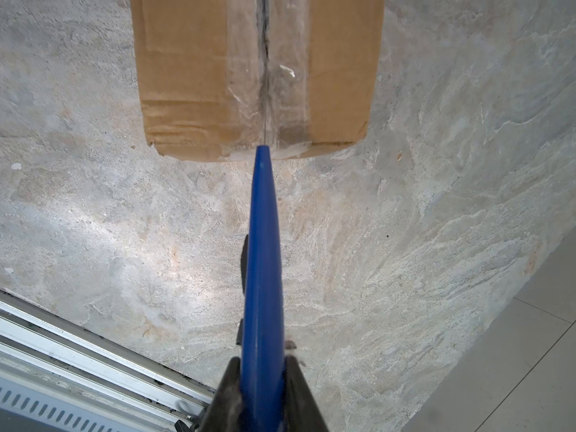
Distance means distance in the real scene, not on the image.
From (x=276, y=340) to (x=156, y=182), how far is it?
251 millimetres

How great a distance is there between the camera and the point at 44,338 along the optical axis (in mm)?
251

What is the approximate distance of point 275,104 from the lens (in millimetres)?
136

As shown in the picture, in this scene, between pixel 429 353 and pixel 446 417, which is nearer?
pixel 429 353

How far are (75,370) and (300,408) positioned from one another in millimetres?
379

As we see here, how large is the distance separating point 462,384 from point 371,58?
0.562 meters

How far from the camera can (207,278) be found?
301 millimetres

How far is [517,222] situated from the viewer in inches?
17.00

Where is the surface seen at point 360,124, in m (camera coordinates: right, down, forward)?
(0.040, -0.049, 0.152)

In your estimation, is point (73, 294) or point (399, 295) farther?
point (399, 295)

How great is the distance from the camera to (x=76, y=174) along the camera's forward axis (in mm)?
239

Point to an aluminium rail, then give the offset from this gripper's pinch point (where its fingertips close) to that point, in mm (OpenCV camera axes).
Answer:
(36, 337), offset (-292, 80, 159)

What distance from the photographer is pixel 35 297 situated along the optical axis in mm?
244

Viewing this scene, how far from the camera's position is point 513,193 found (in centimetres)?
41.6

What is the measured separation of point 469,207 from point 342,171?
0.214 meters

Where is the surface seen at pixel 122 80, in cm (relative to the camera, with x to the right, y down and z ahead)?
(-17.2, -13.0, 23.9)

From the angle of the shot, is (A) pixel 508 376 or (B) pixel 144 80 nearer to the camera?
(B) pixel 144 80

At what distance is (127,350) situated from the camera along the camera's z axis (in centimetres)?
28.9
